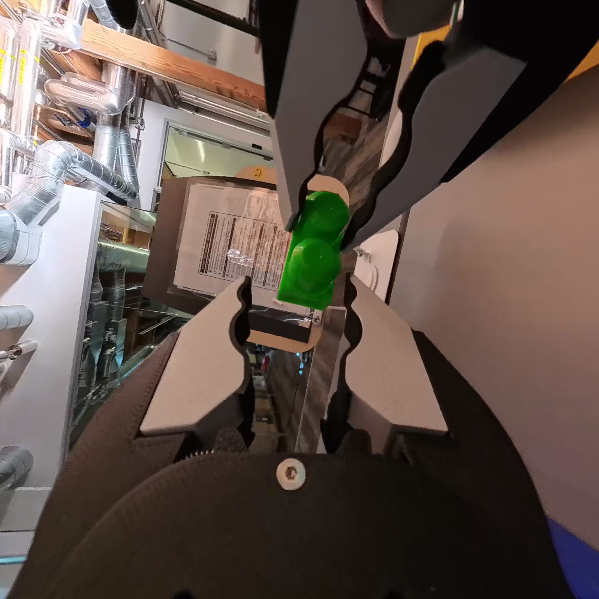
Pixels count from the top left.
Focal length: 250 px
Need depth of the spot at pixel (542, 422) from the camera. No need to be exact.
23 cm, roughly.

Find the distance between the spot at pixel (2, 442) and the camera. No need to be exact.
It's roughly 236 cm from the lens.

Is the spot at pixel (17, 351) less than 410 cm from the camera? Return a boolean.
true

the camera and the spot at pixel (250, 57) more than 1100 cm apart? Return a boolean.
false

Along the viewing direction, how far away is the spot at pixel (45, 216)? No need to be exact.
Roughly 224 cm from the viewpoint.

